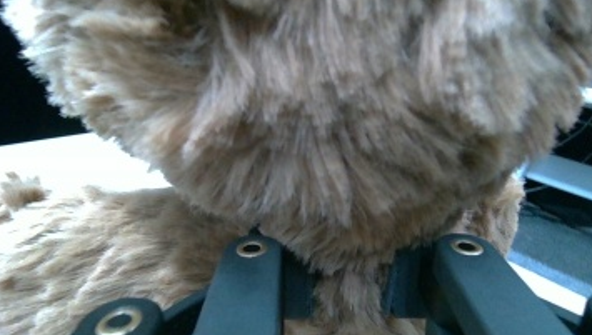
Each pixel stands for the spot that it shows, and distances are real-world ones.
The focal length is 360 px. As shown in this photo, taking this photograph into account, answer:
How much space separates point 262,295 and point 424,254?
36 millimetres

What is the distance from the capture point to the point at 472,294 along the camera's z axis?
0.058 meters

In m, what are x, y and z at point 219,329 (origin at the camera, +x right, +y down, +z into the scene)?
(-0.011, 0.023, 0.053)

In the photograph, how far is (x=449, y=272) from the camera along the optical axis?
6.4 cm

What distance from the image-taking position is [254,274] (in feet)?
0.213

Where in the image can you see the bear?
[316,107]

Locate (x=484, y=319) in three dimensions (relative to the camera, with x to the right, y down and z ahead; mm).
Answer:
(28, 23, 53)

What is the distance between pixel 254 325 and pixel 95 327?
0.080ft

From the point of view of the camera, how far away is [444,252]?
6.9cm

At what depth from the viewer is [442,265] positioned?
67 mm

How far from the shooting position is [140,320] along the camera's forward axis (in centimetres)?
5.7

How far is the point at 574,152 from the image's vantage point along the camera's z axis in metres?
1.800

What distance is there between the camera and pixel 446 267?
0.066 metres
